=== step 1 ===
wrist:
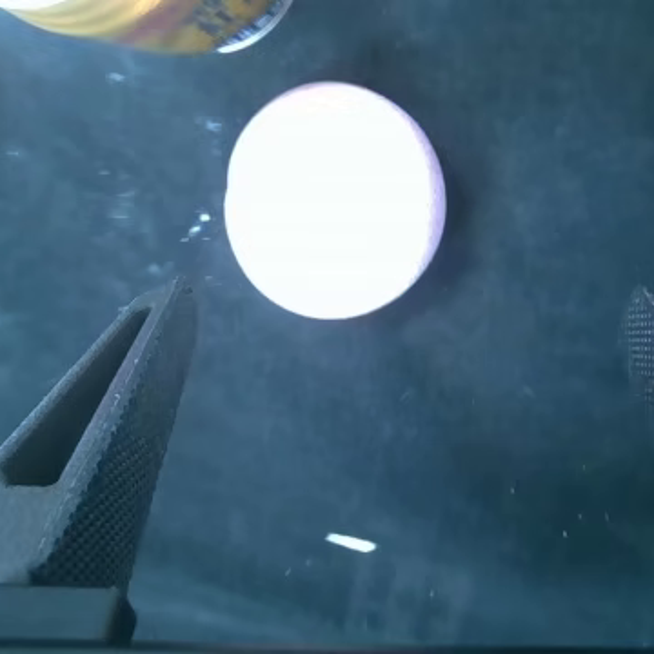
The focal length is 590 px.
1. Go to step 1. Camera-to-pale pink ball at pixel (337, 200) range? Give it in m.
0.162m
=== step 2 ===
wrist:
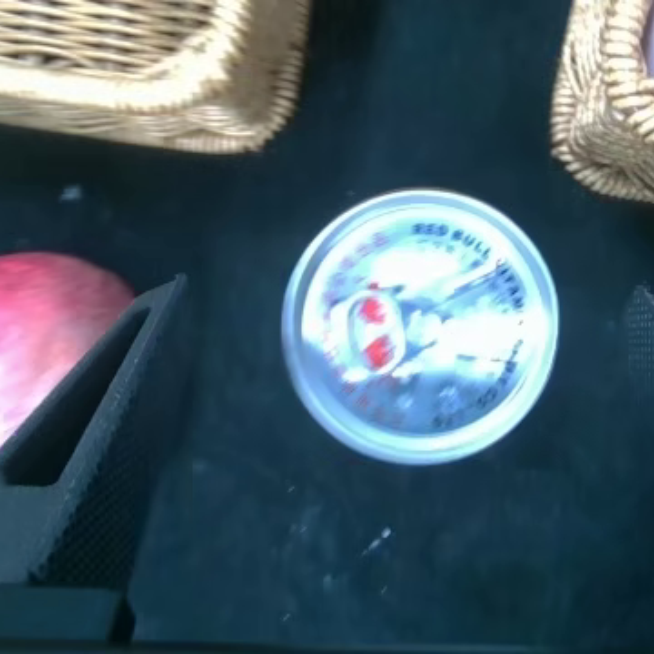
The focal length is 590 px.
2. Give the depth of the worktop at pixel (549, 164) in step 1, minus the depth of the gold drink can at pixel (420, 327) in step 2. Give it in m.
0.056m
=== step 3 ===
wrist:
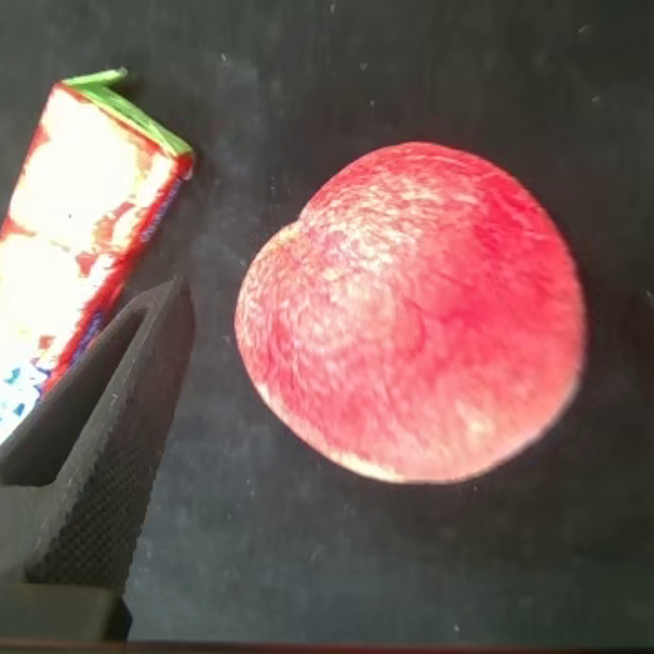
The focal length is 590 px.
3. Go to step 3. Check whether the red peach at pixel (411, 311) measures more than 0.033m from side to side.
yes
